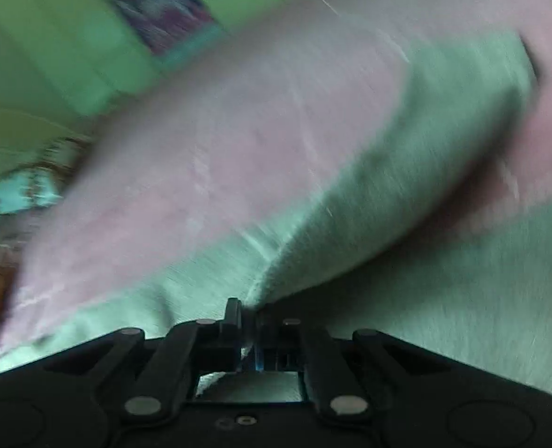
Estimate the distance from the camera to the surface at 78,251.
Answer: ~53.6 centimetres
Report the depth value at the sheet at 232,131.
Answer: ~49.1 centimetres
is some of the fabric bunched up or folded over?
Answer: Yes, it is.
Give me the range from the camera to the surface at 314,127.
Answer: ~38.4 centimetres
Can you see whether the surface at 327,126 or the surface at 131,188 is farther from the camera?
Answer: The surface at 131,188
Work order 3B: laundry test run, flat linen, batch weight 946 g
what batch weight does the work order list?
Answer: The work order lists a batch weight of 946 g.
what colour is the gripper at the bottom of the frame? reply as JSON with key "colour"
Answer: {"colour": "black"}
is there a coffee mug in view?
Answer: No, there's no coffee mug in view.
